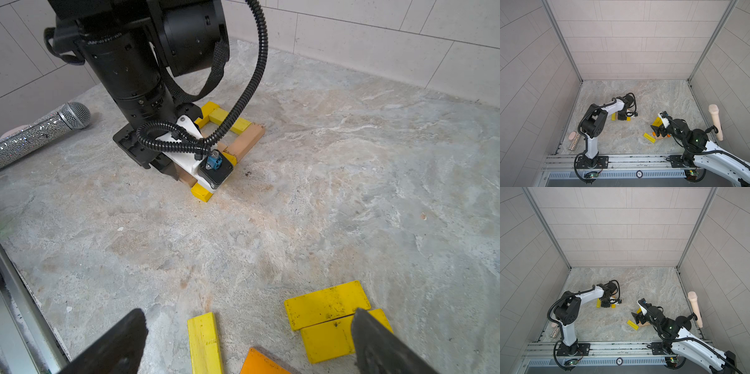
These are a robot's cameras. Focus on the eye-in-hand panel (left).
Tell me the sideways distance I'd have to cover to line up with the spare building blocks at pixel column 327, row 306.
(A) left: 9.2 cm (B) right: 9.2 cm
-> B
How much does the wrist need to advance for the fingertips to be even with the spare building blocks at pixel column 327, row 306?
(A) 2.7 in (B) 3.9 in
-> B
